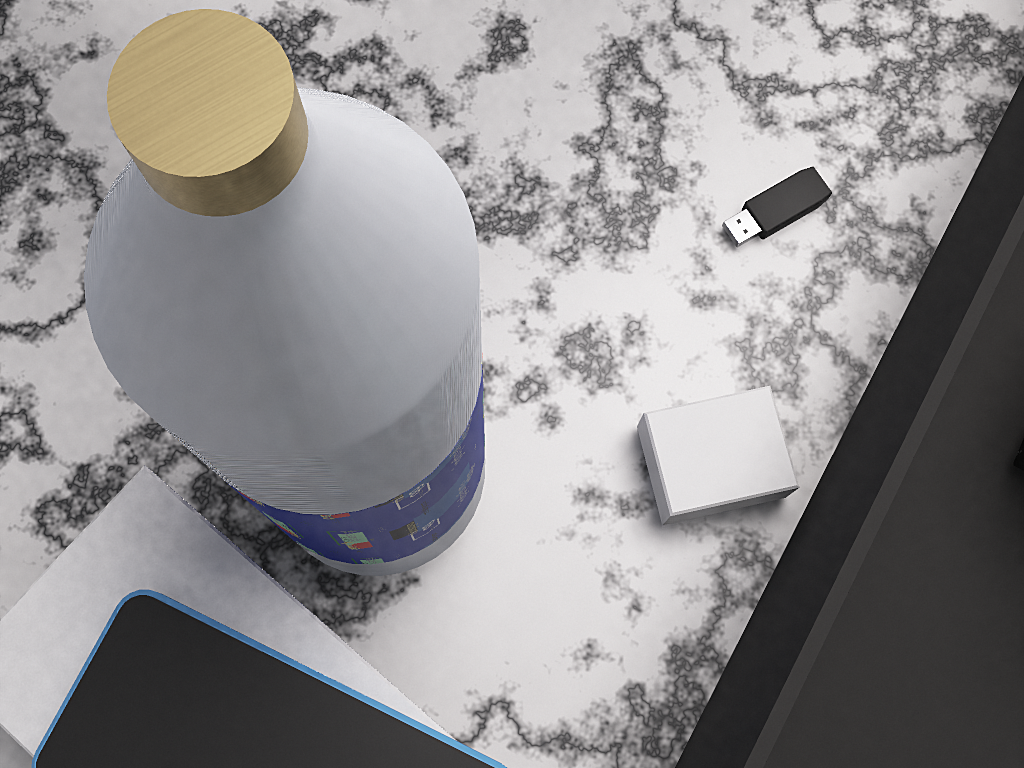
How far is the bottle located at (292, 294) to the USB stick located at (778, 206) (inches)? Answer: 13.2 inches
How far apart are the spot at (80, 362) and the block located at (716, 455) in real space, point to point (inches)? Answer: 10.4 inches
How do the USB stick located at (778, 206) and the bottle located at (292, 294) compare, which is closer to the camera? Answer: the bottle
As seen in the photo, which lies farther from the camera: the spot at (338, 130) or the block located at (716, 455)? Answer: the block located at (716, 455)
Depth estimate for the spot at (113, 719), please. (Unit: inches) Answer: 15.7 inches
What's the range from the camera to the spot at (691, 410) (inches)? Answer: 18.8 inches
